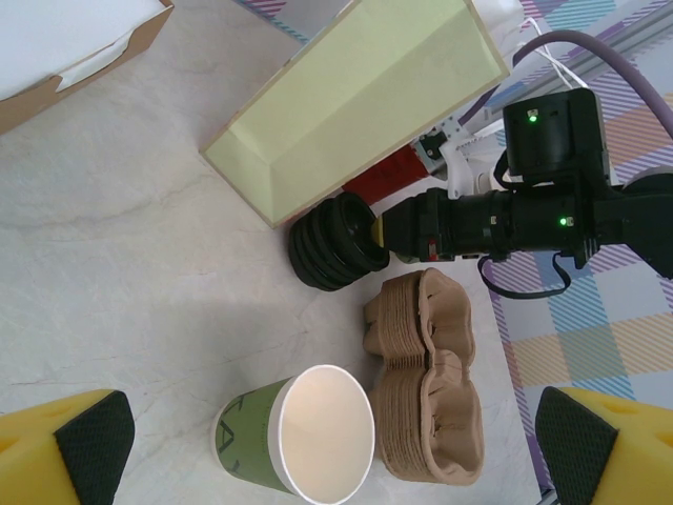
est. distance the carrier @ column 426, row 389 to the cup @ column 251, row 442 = 0.180 m
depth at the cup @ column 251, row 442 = 0.274 m
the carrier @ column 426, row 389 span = 0.201 m
